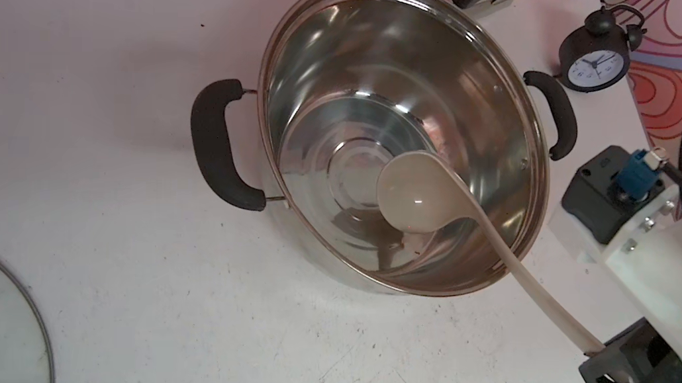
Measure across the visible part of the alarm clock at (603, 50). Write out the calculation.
Actual size ≈ 8.7 cm
Opposite edges: (581, 27), (625, 72)
Size in pixels = sqrt((625 - 581)^2 + (72 - 27)^2) = 63 px
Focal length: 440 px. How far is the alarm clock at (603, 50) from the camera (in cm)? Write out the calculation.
Depth = focal length * actual size / size in pixels = 440 * 8.7 / 63 = 60.8 cm
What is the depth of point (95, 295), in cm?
32.9
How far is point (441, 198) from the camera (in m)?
0.40
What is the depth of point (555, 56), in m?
0.66
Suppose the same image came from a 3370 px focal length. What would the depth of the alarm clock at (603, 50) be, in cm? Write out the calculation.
Depth = focal length * actual size / size in pixels = 3370 * 8.7 / 63 = 465.4 cm
